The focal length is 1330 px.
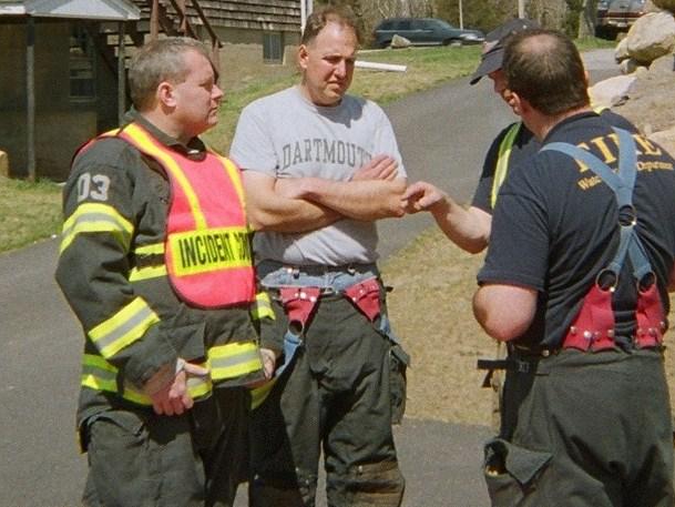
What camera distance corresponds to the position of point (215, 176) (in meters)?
4.09

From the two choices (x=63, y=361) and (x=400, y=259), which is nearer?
(x=63, y=361)

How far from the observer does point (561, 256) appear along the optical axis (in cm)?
359

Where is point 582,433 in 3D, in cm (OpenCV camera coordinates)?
(66, 49, 362)

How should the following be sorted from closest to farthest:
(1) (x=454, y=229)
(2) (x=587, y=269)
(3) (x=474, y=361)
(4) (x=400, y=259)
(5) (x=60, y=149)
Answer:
1. (2) (x=587, y=269)
2. (1) (x=454, y=229)
3. (3) (x=474, y=361)
4. (4) (x=400, y=259)
5. (5) (x=60, y=149)

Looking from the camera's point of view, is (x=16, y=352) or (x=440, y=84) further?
(x=440, y=84)

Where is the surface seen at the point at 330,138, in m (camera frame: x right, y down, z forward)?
(-0.02, -0.41, 4.76)

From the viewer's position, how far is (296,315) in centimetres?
468

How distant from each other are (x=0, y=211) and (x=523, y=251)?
1187 cm

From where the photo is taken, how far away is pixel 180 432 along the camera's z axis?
12.9 feet

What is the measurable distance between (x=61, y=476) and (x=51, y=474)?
6 cm

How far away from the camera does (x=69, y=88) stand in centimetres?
2337

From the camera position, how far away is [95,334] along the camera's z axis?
372cm

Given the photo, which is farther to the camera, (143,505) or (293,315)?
(293,315)

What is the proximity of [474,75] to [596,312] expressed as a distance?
4.43ft

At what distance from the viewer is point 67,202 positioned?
3877 millimetres

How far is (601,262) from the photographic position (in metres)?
3.59

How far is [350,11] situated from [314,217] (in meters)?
0.95

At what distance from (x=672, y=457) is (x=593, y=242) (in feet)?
2.19

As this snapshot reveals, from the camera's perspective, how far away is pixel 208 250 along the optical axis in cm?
397

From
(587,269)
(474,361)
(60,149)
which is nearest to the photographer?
(587,269)

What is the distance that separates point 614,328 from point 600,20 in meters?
37.5

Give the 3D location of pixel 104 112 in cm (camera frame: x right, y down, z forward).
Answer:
(-415, -251, 2373)
